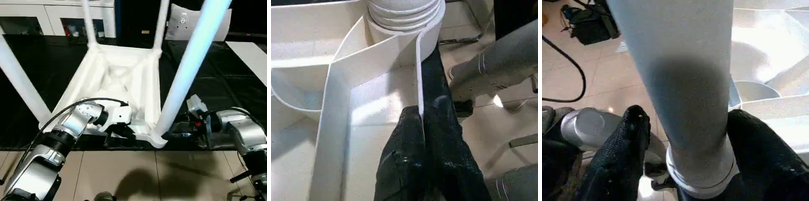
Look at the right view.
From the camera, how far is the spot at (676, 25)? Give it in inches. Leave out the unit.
2.0
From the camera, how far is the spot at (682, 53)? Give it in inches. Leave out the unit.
2.2
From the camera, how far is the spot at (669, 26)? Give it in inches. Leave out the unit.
2.0
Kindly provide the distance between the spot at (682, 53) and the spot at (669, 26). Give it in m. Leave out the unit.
0.009
